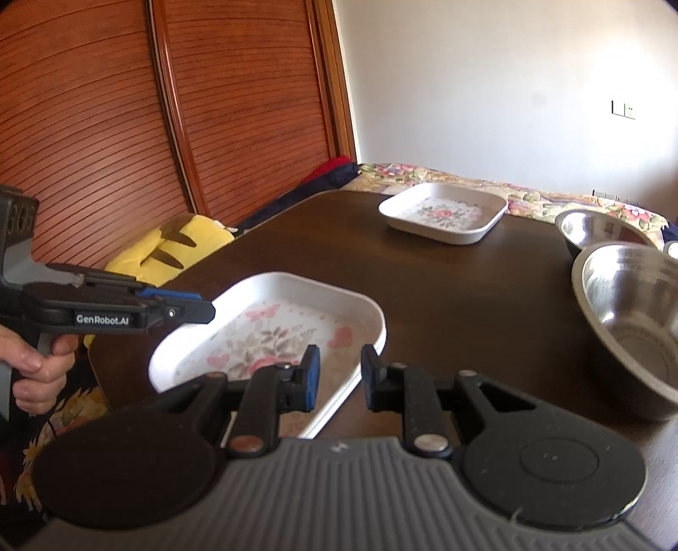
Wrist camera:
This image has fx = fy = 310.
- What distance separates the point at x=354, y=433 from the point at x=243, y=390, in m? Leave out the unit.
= 0.11
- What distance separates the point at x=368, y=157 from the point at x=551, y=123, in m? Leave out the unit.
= 1.44
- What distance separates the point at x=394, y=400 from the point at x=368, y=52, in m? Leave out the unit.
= 2.46
